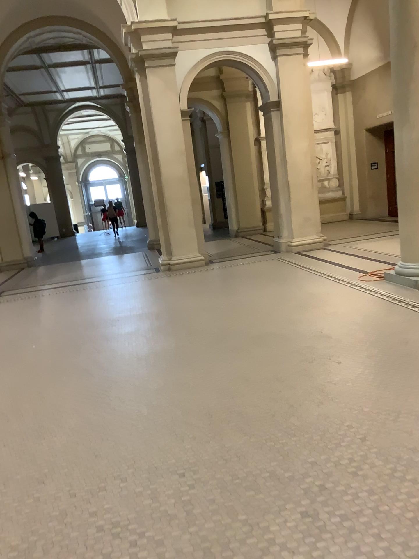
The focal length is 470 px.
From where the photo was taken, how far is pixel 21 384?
414cm

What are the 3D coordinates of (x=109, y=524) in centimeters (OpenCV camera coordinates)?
(-48, 120, 223)

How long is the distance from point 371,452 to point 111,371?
2.41 metres

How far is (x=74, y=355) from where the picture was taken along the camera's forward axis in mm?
4688

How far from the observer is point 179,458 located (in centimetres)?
270

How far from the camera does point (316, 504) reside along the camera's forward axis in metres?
2.20

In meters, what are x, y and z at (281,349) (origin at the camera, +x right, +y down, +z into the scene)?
(0.67, 0.69, 4.25)

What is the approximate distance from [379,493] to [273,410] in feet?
3.25

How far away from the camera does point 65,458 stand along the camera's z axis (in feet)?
9.39

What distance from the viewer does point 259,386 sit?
3531 mm

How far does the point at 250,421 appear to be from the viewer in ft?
9.91

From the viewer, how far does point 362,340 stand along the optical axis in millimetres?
4238

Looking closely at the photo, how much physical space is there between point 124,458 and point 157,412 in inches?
21.8

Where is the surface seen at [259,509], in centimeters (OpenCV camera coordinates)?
(24, 112, 221)

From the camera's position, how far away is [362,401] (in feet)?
10.2

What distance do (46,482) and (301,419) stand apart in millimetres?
1575

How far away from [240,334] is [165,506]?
2607 mm
